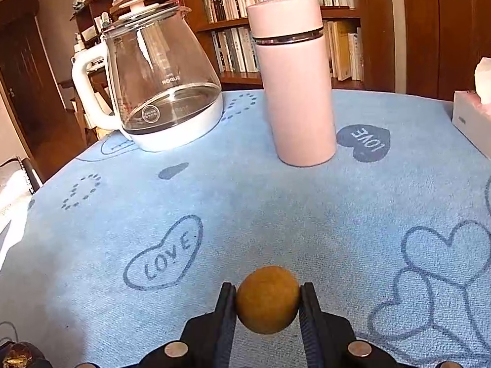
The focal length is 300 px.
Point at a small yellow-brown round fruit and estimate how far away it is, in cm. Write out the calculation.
Pixel: (266, 297)
Edges: (267, 266), (267, 334)
Apparent span = 334 - 266 = 68 px
Physical span ≈ 2.7 cm
Distance = focal length · physical span / apparent span = 300 · 2.7 / 68 = 11.9 cm
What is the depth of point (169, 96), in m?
0.347
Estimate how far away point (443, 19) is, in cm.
72.5
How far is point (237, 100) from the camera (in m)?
0.455
